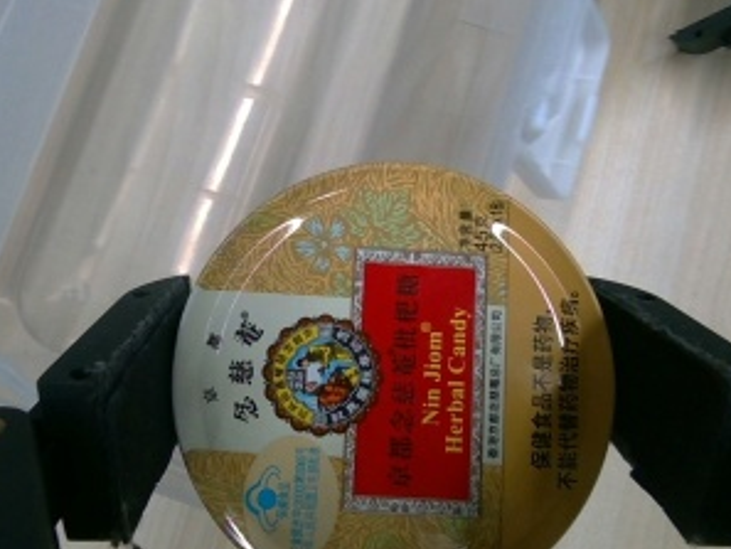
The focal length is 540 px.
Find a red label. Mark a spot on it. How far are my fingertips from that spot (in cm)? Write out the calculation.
Where the fingertips would meet: at (382, 311), depth ≈ 11.4 cm
Red label: at (414, 449), depth ≈ 8.1 cm
Ahead = object depth - fingertip depth = 8.1 - 11.4 = -3.3 cm
Right of the fingertips ≈ 0.2 cm
Down from the fingertips ≈ 1.9 cm
Distance = √(ahead² + right² + down²) = √((-3.3)² + 0.2² + 1.9²) = 3.8 cm
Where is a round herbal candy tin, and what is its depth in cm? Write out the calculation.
Pixel: (392, 360)
Edge pixels: (175, 366), (611, 366)
Size in pixels = 611 - 175 = 436 px
Real size ≈ 6.8 cm
Distance from the camera = focal length × real size / size in pixels = 540 × 6.8 / 436 = 8.4 cm
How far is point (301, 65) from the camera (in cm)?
26.3
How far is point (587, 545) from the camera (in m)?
0.234
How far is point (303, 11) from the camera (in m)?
0.266
